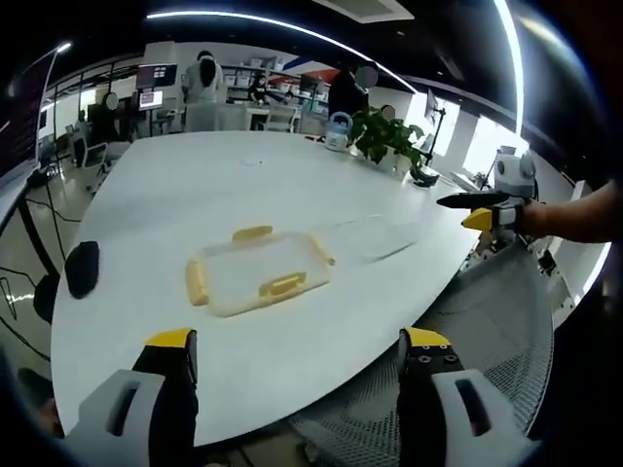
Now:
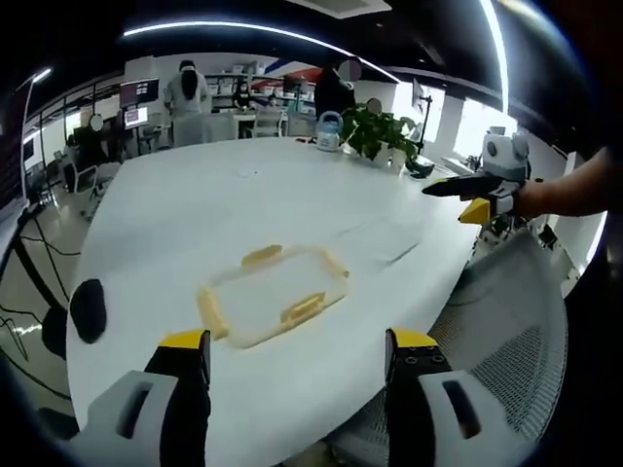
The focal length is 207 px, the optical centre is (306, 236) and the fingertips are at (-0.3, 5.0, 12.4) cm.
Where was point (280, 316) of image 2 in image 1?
[259, 290]
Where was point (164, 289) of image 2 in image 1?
[156, 256]
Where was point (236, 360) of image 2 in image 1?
[214, 327]
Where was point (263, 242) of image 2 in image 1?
[255, 223]
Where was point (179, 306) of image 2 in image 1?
[168, 273]
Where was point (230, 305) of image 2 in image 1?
[215, 276]
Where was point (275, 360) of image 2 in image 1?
[250, 332]
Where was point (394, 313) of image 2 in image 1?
[380, 308]
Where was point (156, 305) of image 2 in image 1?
[146, 269]
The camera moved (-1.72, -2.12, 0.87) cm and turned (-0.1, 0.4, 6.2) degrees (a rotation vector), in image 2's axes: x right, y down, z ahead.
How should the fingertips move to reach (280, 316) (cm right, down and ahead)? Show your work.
In image 1: (259, 290)
Lens distortion: too large to triangulate
Depth by eye ≈ 20.9 cm
Right of the camera ≈ -2.8 cm
Down from the camera ≈ 8.6 cm
Offset = (right, down, depth) - fingertips = (-2.8, 8.6, 20.9) - (-0.3, 5.0, 12.4) = (-2.5, 3.6, 8.5) cm
Is that point where the fingertips would close? no
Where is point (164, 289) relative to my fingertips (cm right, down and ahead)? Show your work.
In image 1: (156, 256)
Lens distortion: too large to triangulate
Depth by eye ≈ 22.1 cm
Right of the camera ≈ -18.8 cm
Down from the camera ≈ 7.1 cm
Offset = (right, down, depth) - fingertips = (-18.8, 7.1, 22.1) - (-0.3, 5.0, 12.4) = (-18.5, 2.1, 9.7) cm
Is that point where the fingertips would close? no
